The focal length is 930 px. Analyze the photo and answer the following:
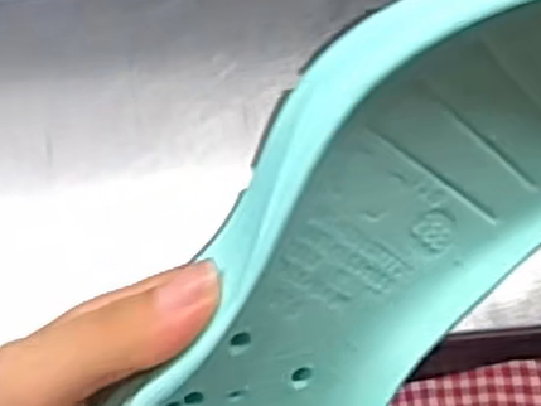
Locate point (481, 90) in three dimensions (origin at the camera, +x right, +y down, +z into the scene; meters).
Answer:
(0.052, -0.028, 0.231)

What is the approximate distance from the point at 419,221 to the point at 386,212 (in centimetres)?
1.1

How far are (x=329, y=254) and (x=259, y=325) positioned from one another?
2.6 centimetres

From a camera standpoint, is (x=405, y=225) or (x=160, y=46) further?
(x=160, y=46)

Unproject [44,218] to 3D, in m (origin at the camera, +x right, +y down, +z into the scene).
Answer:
(-0.133, 0.009, 0.541)

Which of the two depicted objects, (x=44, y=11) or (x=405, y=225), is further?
(x=44, y=11)

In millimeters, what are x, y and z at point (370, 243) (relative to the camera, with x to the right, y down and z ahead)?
(26, 11, 242)

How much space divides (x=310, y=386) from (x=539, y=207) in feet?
0.256

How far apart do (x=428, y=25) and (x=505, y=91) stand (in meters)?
0.034

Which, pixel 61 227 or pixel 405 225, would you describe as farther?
pixel 61 227

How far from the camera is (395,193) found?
239mm

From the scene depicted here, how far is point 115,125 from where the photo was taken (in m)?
0.553

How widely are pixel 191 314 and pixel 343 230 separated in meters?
0.046

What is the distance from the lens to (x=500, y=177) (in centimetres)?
24.7

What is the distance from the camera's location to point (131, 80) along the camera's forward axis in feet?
1.836

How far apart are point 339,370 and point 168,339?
2.20 inches

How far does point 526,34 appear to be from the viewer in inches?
8.82

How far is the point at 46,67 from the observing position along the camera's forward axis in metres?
0.560

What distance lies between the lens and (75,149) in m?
0.549

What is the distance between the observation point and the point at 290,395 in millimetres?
251

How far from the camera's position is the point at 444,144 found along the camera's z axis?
0.237 meters
